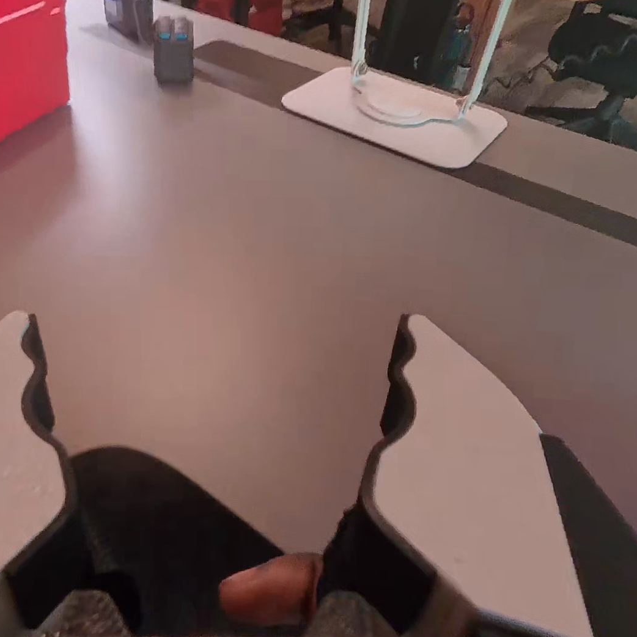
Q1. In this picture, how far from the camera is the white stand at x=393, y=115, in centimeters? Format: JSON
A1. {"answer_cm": 59.2}

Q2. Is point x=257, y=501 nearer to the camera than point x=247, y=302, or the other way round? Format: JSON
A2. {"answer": "point x=257, y=501"}

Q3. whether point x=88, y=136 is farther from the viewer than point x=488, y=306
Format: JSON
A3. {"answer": true}

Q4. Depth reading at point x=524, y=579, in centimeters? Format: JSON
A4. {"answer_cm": 6.9}

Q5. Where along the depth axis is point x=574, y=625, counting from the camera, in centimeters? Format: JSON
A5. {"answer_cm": 6.5}

